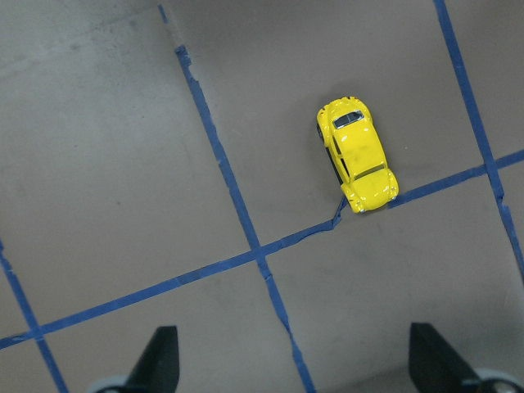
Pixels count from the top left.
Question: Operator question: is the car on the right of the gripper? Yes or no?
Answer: yes

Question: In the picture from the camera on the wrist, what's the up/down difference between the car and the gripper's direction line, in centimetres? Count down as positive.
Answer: -9.9

